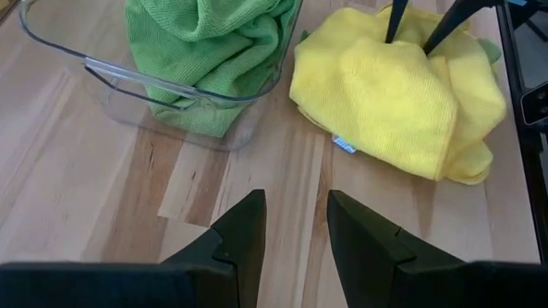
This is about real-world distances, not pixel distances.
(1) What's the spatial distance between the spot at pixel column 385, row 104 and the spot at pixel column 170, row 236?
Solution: 21.2 cm
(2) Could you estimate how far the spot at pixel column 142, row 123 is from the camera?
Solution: 27.6 cm
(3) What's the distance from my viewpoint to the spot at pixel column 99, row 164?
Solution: 25.5 cm
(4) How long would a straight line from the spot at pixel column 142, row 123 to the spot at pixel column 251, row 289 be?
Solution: 24.0 cm
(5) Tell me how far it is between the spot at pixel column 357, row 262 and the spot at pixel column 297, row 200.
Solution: 19.2 cm
